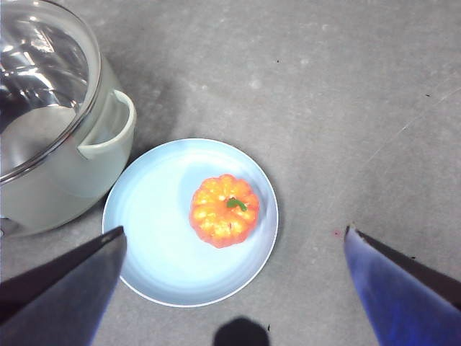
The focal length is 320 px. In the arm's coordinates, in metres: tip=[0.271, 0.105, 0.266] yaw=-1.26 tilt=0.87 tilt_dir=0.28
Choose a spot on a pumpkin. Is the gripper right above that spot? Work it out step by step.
Pumpkin: at (224, 210)
Spot straight below the gripper: (225, 306)
Gap right in the image ≈ -0.003 m
Gap up in the image ≈ 0.088 m
Image right, in the arm's axes = (cos(yaw), sin(yaw)) = (cos(-1.26), sin(-1.26)) = (0.306, -0.952)
Image up, in the arm's axes = (-sin(yaw), cos(yaw)) = (0.952, 0.306)
Move = gap right × image right + gap up × image up = -0.003 × (0.306, -0.952) + 0.088 × (0.952, 0.306) = (0.083, 0.030) m
Goal = tip + move = (0.271, 0.105) + (0.083, 0.030) = (0.354, 0.135) m
Length of the move = √(0.083² + 0.030²) = 0.088 m
Lined up (within 0.02 m)? 0.088 ≥ 0.02, so no
